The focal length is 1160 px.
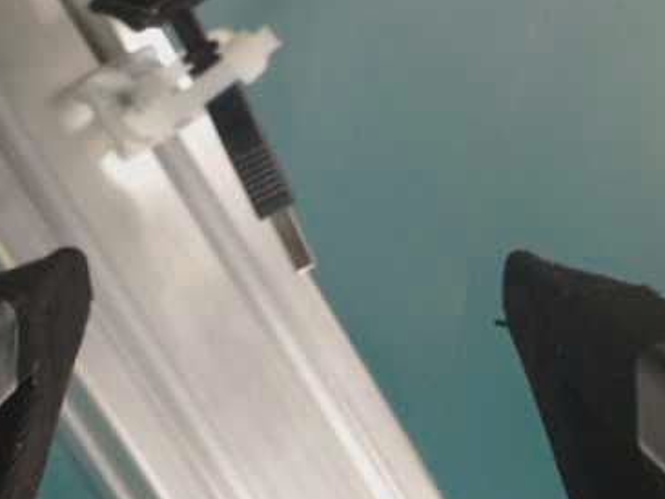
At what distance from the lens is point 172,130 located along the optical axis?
242mm

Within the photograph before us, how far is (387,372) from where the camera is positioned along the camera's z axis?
1.011ft

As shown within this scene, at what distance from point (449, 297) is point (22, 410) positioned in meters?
0.199

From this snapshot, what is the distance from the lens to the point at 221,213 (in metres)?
0.260

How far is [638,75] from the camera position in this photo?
390 mm

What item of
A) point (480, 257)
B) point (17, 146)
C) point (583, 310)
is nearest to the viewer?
point (583, 310)

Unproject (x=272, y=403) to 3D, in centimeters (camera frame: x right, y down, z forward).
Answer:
(-1.3, 3.4, 25.8)

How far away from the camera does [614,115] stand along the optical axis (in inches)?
14.93

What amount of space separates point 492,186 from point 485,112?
0.90 inches

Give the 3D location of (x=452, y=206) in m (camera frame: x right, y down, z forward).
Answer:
(0.034, -0.012, 0.331)

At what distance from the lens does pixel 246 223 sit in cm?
26.3

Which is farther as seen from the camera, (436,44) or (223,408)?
(436,44)

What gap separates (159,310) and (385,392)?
0.083 meters

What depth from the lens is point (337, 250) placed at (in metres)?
0.305

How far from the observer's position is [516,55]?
0.357m

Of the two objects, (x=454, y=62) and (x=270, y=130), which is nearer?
(x=270, y=130)

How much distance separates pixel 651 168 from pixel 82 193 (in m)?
0.215

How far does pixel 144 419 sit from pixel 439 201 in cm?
12.4

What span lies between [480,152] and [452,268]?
0.125 ft

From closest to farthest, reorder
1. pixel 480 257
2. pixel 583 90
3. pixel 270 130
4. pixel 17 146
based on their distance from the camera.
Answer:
pixel 17 146, pixel 270 130, pixel 480 257, pixel 583 90

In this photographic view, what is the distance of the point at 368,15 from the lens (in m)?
0.326

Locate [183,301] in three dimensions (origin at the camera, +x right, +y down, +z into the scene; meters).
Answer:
(-0.032, 0.011, 0.250)
